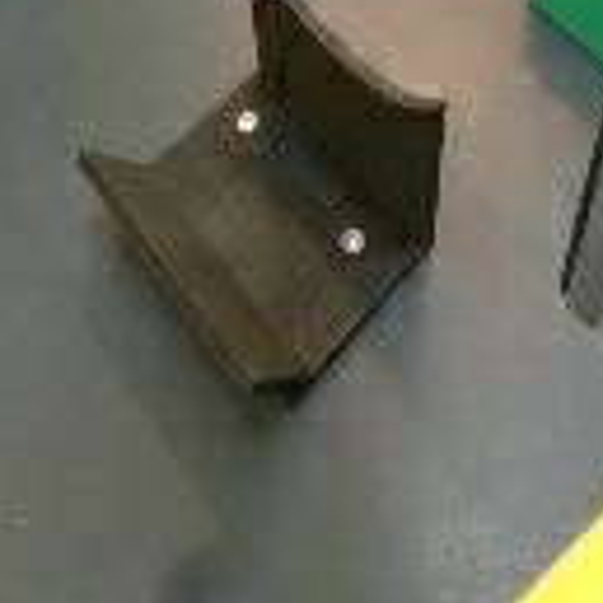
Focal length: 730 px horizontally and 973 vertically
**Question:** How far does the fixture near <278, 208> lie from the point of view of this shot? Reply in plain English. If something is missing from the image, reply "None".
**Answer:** The fixture near <278, 208> appears at a camera distance of 34.5 centimetres.

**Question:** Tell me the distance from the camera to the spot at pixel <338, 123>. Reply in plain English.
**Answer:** Looking through the camera, the spot at pixel <338, 123> is about 33.7 centimetres away.

